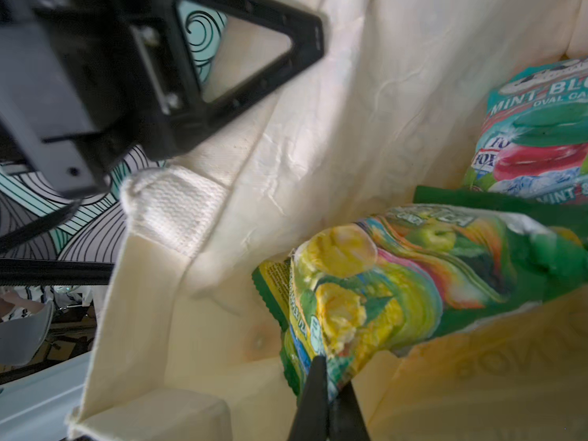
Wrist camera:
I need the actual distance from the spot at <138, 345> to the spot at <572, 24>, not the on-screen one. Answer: roughly 0.309 m
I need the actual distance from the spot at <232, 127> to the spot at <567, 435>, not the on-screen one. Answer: roughly 0.208 m
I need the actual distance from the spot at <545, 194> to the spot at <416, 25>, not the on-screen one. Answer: roughly 0.104 m
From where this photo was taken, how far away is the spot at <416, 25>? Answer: roughly 0.124 m
